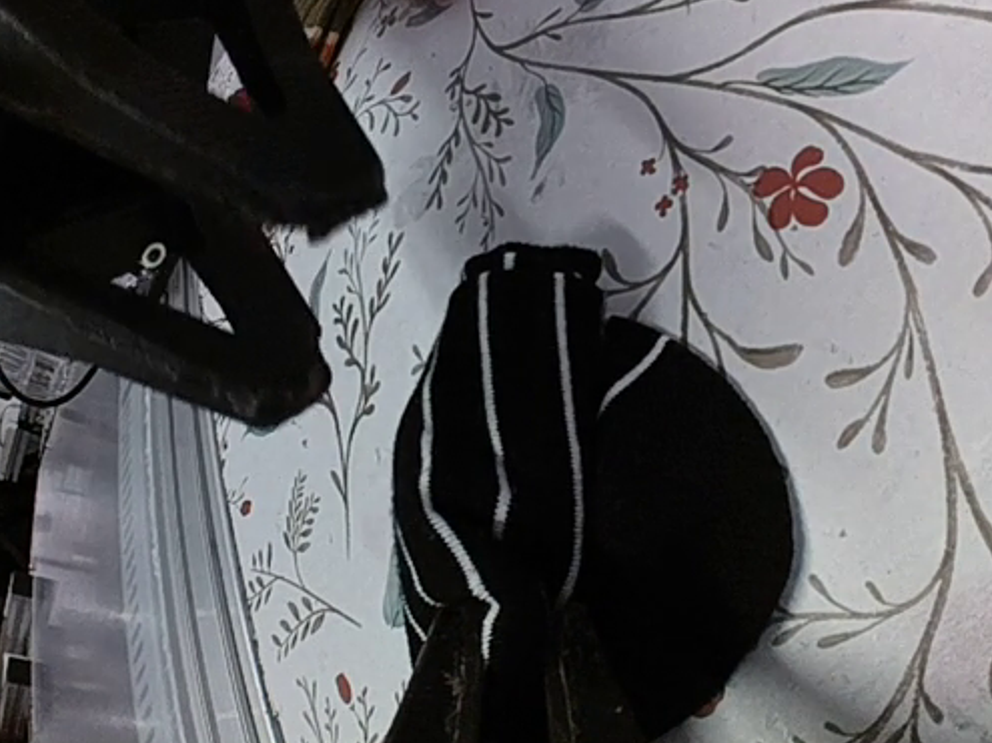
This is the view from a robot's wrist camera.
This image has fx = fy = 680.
Input: alignment move for the floral cloth near column 808, row 63?
Options: left by 0.052 meters; up by 0.076 meters | right by 0.052 meters; up by 0.076 meters | left by 0.052 meters; down by 0.076 meters | right by 0.052 meters; down by 0.076 meters
Output: right by 0.052 meters; up by 0.076 meters
Input: After going 0.085 meters forward, am I still short of the floral cloth near column 808, row 63?
Options: No | Yes
Output: No
